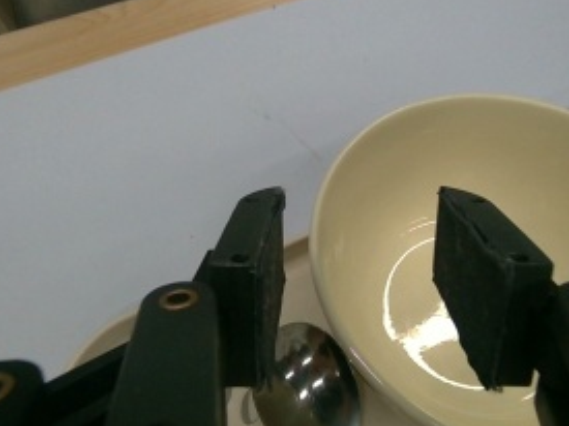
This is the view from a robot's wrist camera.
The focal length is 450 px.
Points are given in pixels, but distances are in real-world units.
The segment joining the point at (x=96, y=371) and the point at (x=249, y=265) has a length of 0.027 m.
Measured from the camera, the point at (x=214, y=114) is 0.254 m away.
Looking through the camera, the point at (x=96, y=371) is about 0.068 m away.
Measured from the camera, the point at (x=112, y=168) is 0.237 m away.
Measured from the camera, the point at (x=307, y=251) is 0.199 m away.
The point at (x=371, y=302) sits 0.185 m from the camera.
